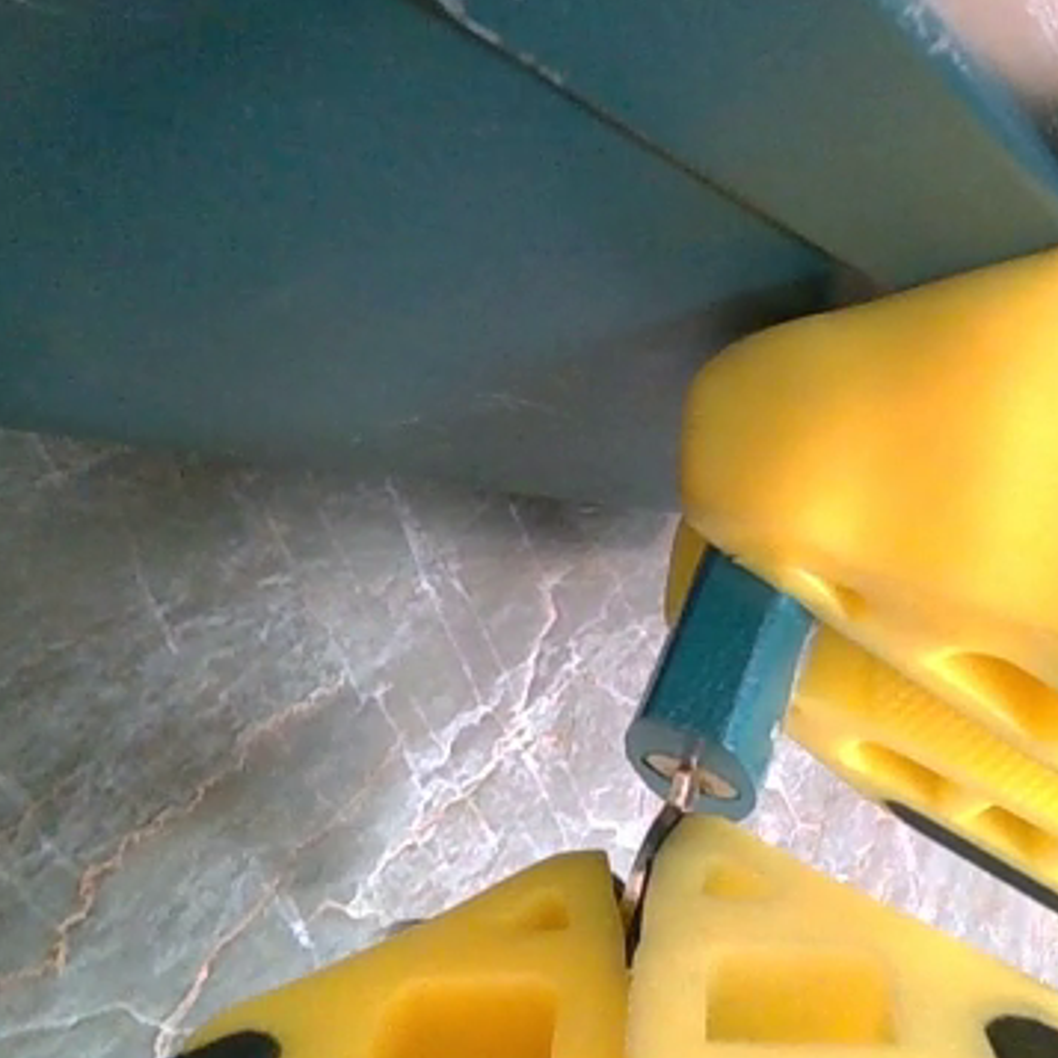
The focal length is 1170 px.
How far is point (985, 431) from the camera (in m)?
0.082
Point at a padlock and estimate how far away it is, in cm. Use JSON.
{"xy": [730, 680], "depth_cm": 8.8}
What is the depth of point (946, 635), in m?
0.082
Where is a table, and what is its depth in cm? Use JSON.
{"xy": [45, 727], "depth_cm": 10.1}
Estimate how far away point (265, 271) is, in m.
0.075
